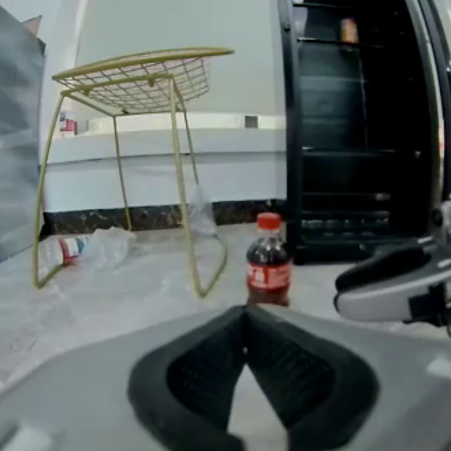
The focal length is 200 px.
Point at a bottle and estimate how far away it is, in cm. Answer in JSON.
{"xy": [269, 264], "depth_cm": 24.5}
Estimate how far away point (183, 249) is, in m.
0.576
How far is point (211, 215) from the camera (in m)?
0.759
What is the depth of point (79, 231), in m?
0.722
